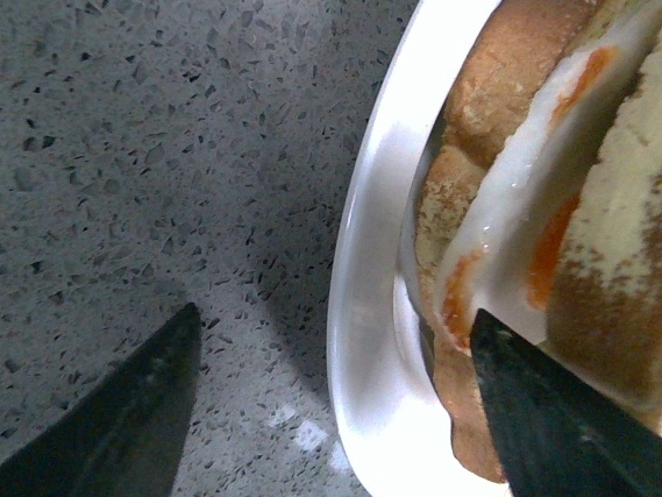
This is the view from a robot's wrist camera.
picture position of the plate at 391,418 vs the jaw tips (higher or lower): Lower
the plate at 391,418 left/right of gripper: Right
